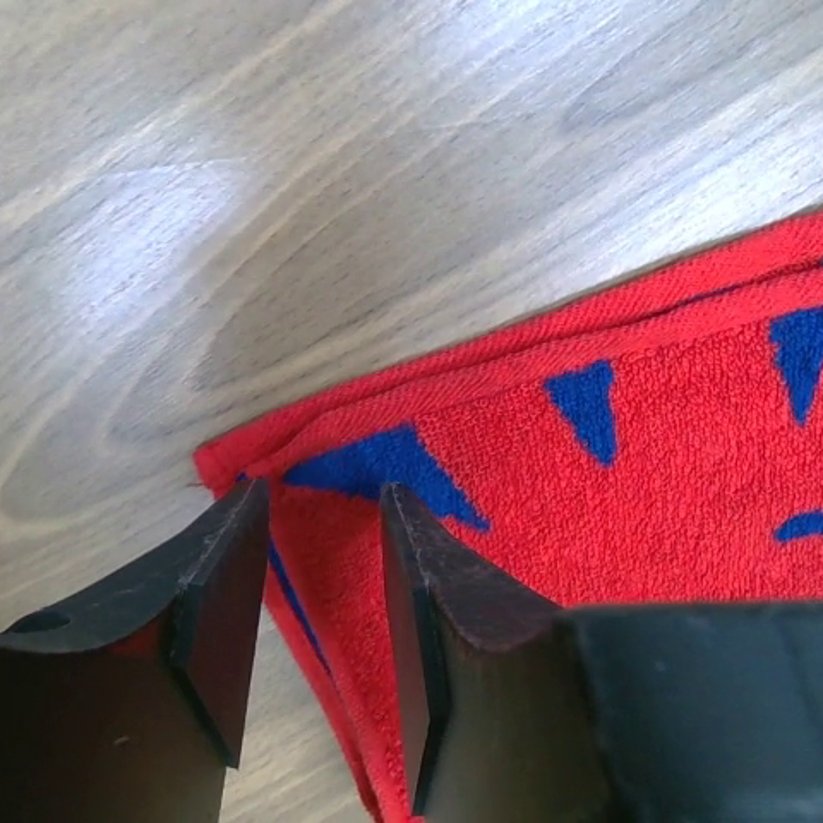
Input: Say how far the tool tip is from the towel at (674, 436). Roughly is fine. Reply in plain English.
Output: It's 9 cm.
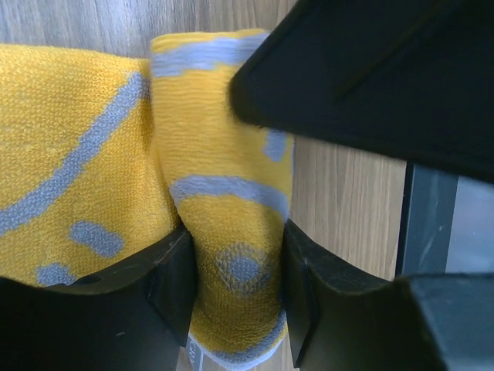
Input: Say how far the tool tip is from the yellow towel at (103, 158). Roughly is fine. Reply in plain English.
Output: It's 7 cm.
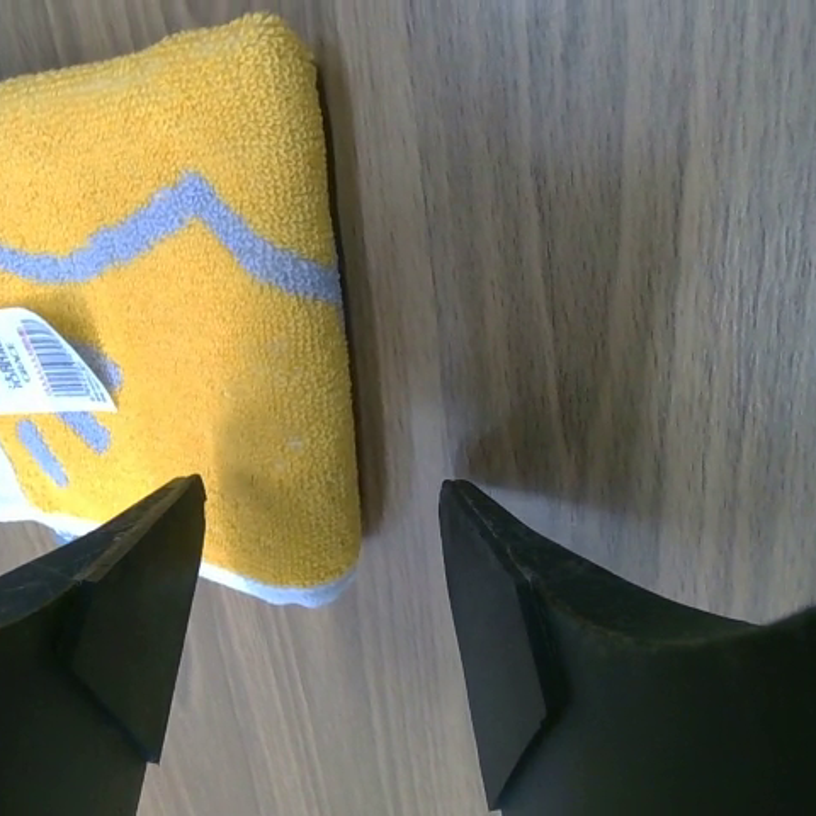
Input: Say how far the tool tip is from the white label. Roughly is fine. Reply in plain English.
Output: It's 9 cm.
